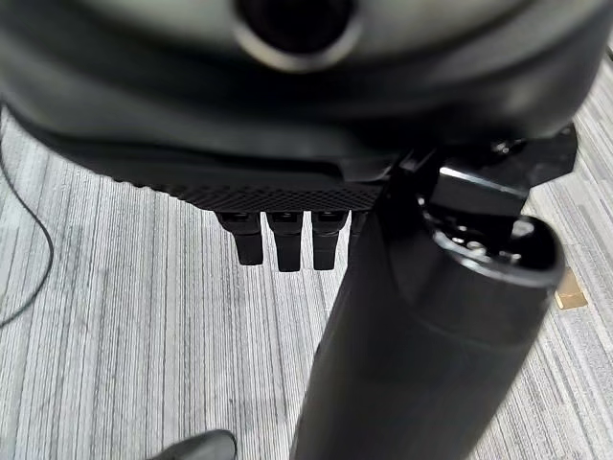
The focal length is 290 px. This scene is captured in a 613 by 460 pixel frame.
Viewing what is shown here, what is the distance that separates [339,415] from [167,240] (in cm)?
66.1

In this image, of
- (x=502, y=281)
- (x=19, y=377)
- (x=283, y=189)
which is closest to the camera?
(x=502, y=281)

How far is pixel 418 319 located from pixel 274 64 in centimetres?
5.6

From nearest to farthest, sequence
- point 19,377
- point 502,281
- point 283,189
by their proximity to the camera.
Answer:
point 502,281 → point 283,189 → point 19,377

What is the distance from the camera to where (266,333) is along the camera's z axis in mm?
595

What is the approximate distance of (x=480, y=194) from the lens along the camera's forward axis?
63 millimetres

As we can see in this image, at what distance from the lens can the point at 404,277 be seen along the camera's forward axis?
65 millimetres

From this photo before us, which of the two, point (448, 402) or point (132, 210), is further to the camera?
point (132, 210)

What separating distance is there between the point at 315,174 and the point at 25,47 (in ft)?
0.171

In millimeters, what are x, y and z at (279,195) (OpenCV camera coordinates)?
(-12, -14, 86)

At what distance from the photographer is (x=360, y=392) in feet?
0.254

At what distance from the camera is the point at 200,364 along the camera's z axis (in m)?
0.561

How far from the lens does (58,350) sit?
0.543 metres

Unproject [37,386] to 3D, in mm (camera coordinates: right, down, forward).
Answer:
(-511, 263, 516)

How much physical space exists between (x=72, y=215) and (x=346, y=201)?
0.792 m

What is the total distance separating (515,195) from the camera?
6.3 centimetres

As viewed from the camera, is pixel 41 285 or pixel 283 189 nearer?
pixel 283 189

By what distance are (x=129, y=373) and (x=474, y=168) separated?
2.205 feet

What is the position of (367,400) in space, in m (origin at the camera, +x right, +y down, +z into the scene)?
(0.012, 0.042, 0.077)

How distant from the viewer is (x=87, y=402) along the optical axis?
0.517 meters

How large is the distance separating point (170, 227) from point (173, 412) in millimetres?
372

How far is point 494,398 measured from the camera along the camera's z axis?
6.9 centimetres
